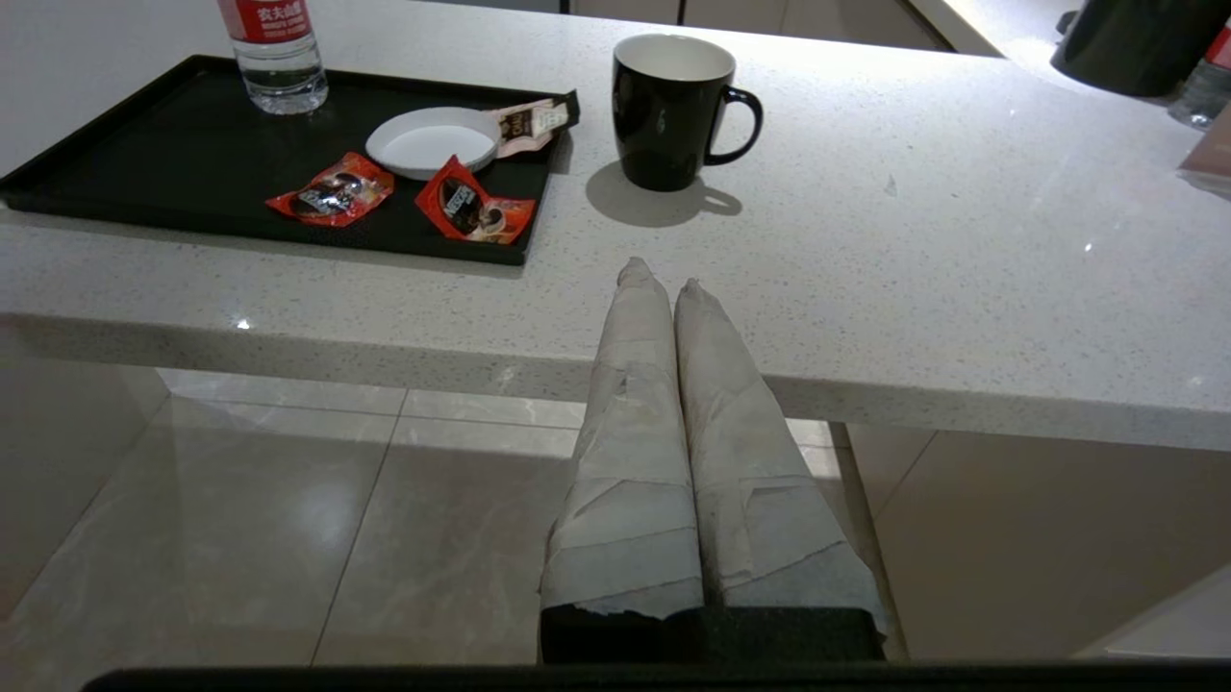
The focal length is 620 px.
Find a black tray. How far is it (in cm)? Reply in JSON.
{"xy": [183, 164], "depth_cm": 45.2}
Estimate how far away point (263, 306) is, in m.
0.361
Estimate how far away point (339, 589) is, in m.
1.072
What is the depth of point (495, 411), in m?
1.338
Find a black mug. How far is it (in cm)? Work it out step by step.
Pixel: (673, 108)
Edges: (687, 37), (687, 186)
Apparent size = 186 - 37 = 149 px
Physical size ≈ 10.9 cm
Distance from the camera = focal length * physical size / apparent size = 620 * 10.9 / 149 = 45.4 cm
